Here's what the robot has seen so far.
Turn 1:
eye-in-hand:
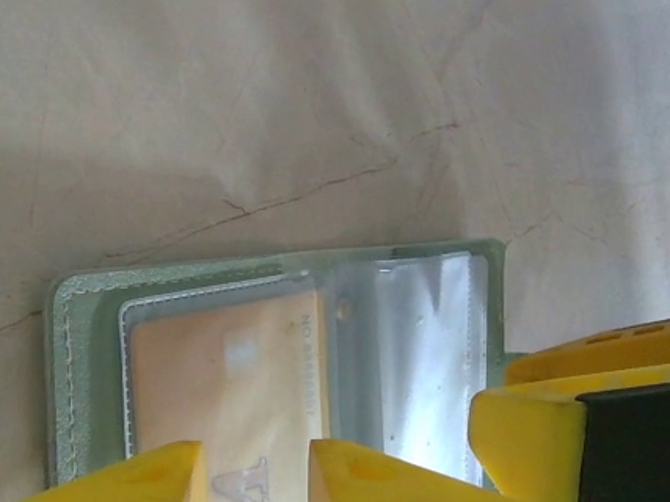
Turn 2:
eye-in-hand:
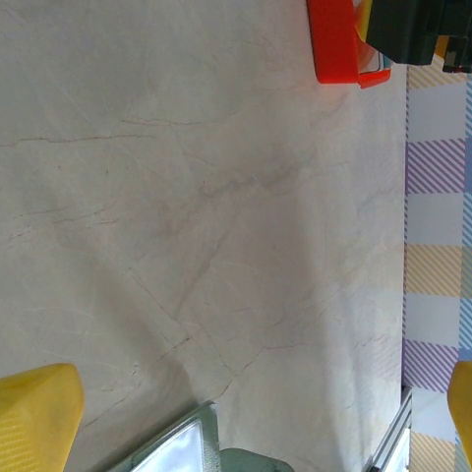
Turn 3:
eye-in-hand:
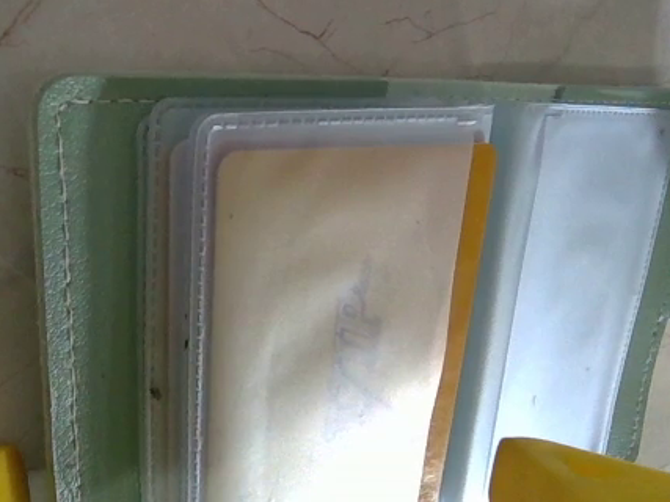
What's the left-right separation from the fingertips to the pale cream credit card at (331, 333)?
1.2 cm right.
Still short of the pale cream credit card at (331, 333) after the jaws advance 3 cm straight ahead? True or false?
False.
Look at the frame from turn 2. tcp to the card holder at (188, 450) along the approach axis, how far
Around 6.9 cm.
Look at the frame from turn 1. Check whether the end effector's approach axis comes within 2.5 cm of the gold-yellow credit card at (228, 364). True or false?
True.
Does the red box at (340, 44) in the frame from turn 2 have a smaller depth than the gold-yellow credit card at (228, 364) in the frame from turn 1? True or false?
False.
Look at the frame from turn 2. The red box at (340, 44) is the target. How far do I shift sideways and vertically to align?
6.5 cm right, 7.6 cm up.
